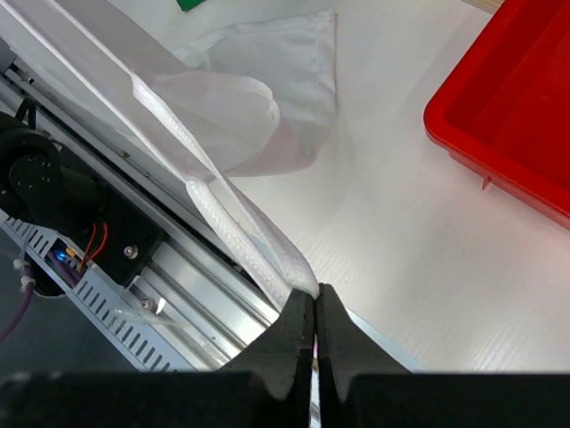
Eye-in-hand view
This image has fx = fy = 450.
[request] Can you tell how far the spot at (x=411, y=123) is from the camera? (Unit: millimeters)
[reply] 403
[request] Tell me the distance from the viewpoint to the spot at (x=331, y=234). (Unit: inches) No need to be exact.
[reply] 16
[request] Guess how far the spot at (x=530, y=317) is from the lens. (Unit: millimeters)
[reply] 330
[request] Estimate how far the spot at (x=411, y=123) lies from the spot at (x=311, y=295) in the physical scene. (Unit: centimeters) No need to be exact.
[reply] 31
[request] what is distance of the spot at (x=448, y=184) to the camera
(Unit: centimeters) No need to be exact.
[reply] 38
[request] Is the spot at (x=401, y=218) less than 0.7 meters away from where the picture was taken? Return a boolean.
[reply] true
